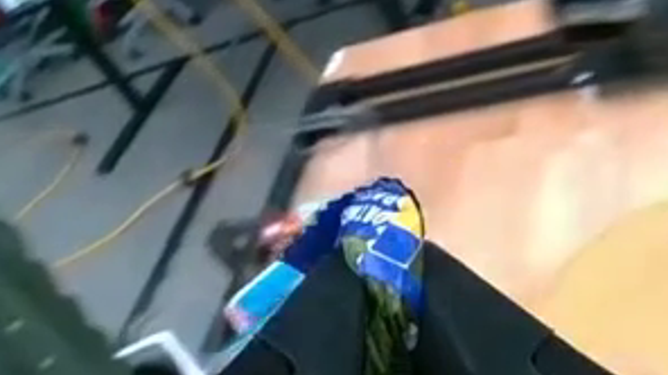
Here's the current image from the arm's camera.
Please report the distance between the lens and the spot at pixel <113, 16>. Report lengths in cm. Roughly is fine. The depth is 426 centimeters.
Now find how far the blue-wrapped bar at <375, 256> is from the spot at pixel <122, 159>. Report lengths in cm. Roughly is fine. My estimate is 338 centimeters.
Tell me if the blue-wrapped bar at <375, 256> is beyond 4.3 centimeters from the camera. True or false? true
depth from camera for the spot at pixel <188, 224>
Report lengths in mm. Roughly 2644 millimeters from the viewpoint.
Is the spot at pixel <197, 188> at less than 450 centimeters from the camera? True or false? true
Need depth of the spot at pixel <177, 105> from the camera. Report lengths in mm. Around 3473 millimeters.
